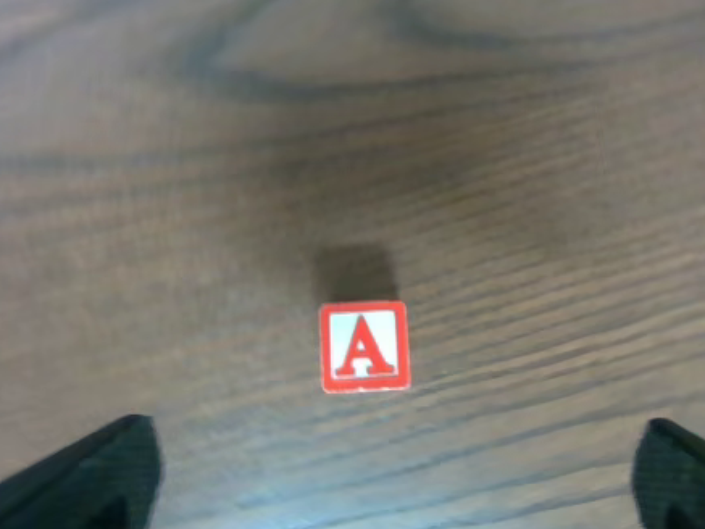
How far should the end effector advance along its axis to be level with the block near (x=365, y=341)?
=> 7.8 centimeters
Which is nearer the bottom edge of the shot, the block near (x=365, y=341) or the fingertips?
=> the fingertips
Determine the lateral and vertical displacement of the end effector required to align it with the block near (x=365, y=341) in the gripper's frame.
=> 0.9 centimeters left and 3.2 centimeters down
